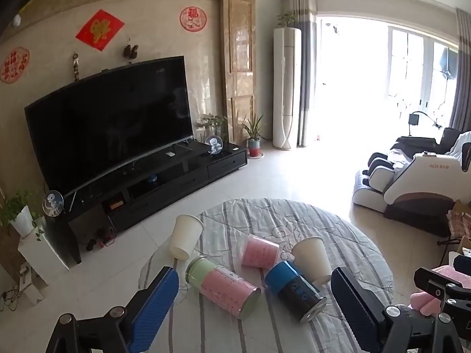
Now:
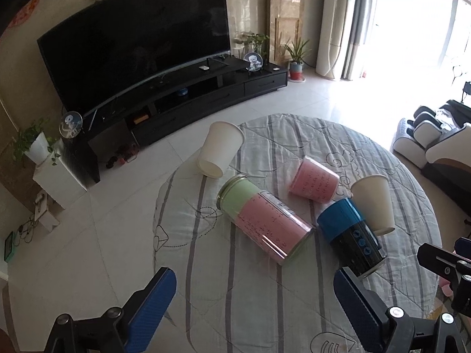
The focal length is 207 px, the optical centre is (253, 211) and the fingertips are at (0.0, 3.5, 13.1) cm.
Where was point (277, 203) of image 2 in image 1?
[229, 274]
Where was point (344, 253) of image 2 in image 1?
[287, 302]
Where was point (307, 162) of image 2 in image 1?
[251, 240]
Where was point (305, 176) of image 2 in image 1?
[250, 251]
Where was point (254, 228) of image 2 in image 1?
[214, 294]
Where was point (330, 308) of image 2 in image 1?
[287, 346]
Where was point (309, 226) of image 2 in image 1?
[255, 287]
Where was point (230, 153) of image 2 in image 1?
[193, 239]
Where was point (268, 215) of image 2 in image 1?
[222, 283]
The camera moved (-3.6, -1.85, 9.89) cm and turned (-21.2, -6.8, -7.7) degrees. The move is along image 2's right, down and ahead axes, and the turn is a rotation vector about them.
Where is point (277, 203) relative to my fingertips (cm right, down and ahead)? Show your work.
Same point in image 1: (229, 274)
Lens distortion: too large to triangulate
Depth by eye ≈ 27.0 cm
Right of the camera = (x - centre x) × depth / focal length = (277 - 253) × 27.0 / 207 = 3.1 cm
Down from the camera = (y - centre y) × depth / focal length = (203 - 211) × 27.0 / 207 = -1.0 cm
Offset = (right, down, depth) - fingertips = (3.1, -1.0, 27.0) - (0.0, 3.5, 13.1) = (3.1, -4.5, 13.9) cm
If I closed now, would that point be between the fingertips? no
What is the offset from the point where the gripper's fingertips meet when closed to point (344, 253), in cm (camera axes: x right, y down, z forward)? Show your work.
Same point in image 1: (287, 302)
Lens distortion: too large to triangulate
Depth by eye ≈ 25.6 cm
Right of the camera ≈ 12.3 cm
Down from the camera ≈ 5.7 cm
Offset = (right, down, depth) - fingertips = (12.3, 5.7, 25.6) - (0.0, 3.5, 13.1) = (12.3, 2.2, 12.5) cm
If I closed now, would that point be between the fingertips? no
